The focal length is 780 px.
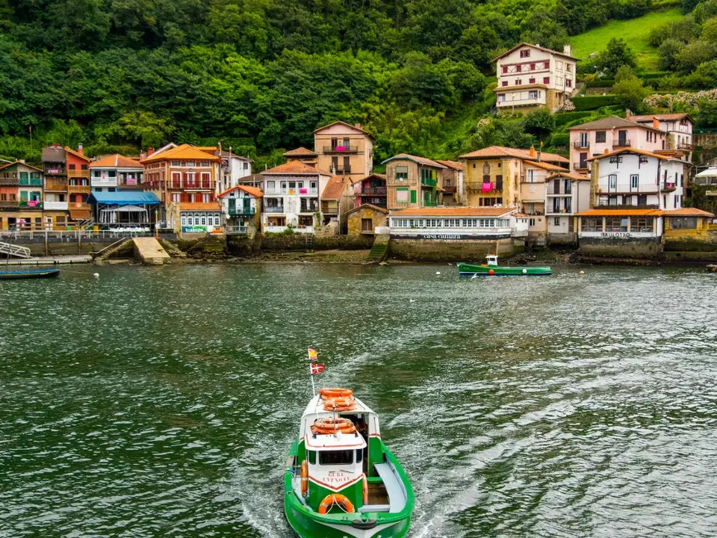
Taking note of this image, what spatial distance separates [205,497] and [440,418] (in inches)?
348

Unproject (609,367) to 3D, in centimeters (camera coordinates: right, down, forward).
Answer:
(1050, 411, 3212)

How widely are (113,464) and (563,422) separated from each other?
13700mm

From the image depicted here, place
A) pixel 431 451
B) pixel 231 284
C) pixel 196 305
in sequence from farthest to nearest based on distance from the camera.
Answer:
pixel 231 284 → pixel 196 305 → pixel 431 451

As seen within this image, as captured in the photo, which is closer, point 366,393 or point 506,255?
point 366,393

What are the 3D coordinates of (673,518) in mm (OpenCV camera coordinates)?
(7340, 5828, 17871)

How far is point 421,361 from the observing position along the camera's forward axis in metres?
33.8

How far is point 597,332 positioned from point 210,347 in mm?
19608

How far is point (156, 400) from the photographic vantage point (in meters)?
27.9

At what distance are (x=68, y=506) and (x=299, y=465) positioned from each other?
556cm

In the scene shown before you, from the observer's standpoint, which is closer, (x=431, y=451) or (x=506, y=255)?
(x=431, y=451)

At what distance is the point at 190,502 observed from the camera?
19045mm

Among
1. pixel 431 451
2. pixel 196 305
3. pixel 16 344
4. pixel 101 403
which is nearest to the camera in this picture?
pixel 431 451

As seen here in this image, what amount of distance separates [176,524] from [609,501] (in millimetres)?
10347

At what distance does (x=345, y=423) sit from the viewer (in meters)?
18.9

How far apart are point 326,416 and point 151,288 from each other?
4311cm

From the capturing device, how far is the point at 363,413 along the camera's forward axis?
19.8 m

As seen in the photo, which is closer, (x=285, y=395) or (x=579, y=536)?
(x=579, y=536)

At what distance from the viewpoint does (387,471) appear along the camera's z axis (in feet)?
62.3

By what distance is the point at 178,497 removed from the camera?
63.5ft

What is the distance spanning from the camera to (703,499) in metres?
18.9

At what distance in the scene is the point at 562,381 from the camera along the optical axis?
29919 millimetres

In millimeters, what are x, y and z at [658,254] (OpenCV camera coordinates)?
(29678, -1437, 75912)
